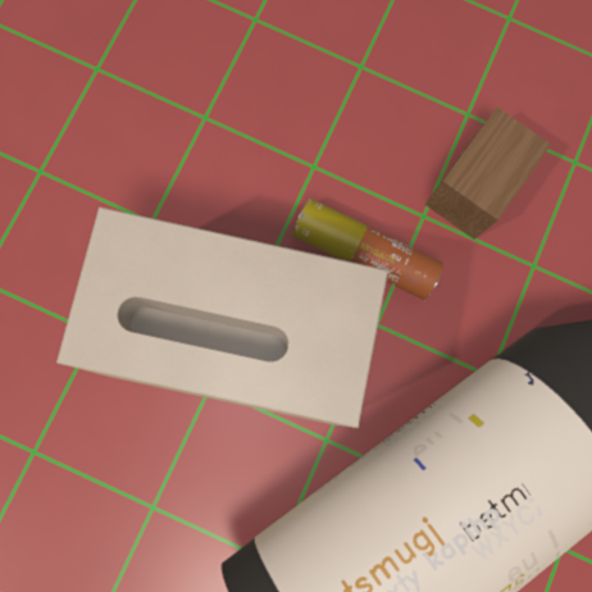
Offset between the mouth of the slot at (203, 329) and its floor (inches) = 1
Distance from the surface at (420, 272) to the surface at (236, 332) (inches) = 4
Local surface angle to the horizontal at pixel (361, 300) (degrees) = 0
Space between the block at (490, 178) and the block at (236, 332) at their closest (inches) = 2
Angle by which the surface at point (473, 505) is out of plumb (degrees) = 80
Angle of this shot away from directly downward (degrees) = 11
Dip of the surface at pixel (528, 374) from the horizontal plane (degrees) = 49
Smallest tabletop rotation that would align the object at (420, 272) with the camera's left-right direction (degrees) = 26
